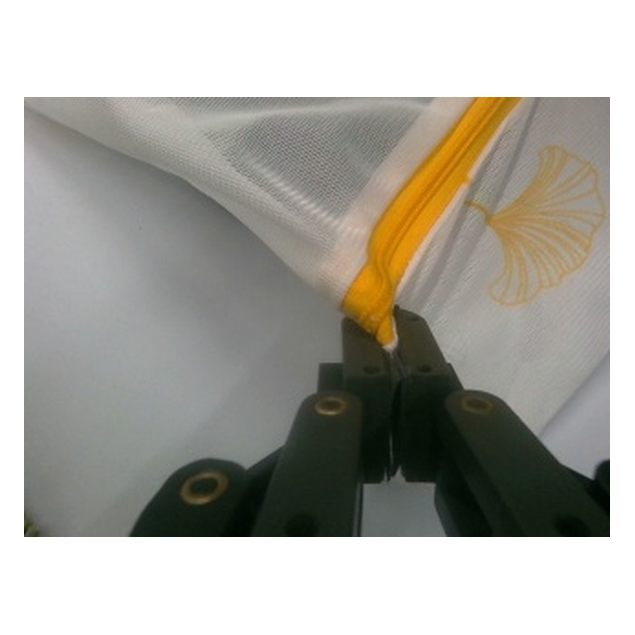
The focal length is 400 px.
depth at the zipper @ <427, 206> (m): 0.104
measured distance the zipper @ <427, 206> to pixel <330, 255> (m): 0.032
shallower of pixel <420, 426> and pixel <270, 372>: pixel <420, 426>
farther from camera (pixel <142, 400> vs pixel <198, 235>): pixel <198, 235>
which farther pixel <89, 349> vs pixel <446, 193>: pixel <89, 349>
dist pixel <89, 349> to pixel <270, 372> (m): 0.061
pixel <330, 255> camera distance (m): 0.093
